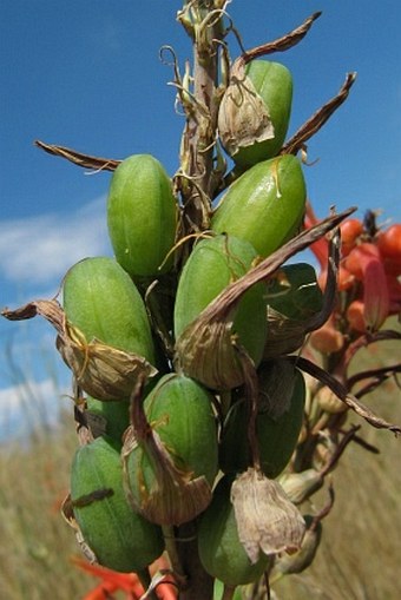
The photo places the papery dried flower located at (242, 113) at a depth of 23.2 cm.
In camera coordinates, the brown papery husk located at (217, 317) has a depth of 20.8 cm.
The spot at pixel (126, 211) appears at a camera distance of 22.7 cm.
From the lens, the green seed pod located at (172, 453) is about 20.8 cm away.
